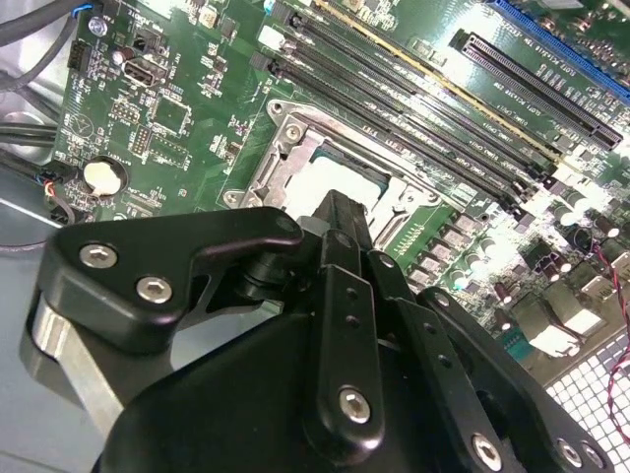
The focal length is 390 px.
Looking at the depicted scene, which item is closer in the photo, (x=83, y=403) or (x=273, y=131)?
(x=83, y=403)

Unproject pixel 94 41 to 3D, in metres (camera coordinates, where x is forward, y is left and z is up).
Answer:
(0.182, 0.103, 0.091)

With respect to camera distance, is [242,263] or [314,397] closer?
[314,397]

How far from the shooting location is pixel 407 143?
19.6cm

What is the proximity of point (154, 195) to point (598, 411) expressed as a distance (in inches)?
10.41

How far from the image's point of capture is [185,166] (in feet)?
0.692

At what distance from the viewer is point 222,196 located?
0.219m

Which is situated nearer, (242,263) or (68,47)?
(242,263)

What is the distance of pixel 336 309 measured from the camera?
3.27 inches

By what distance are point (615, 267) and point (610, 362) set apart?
51 millimetres

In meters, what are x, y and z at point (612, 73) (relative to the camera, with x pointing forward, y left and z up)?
(0.159, -0.123, 0.066)

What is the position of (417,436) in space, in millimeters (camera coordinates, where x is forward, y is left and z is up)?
(71, -19, -37)

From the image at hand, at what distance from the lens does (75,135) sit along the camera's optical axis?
0.675 ft

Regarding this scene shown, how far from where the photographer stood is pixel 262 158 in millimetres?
205

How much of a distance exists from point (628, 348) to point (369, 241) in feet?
0.519

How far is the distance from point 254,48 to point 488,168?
0.426 ft

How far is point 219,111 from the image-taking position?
195mm

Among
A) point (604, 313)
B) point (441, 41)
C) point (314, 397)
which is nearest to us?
point (314, 397)

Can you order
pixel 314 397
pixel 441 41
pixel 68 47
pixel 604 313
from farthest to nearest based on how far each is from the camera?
pixel 604 313 → pixel 68 47 → pixel 441 41 → pixel 314 397

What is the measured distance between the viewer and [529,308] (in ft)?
0.773

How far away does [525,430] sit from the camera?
85 mm

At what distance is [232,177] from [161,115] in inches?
1.85

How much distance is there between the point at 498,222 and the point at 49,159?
0.266 m
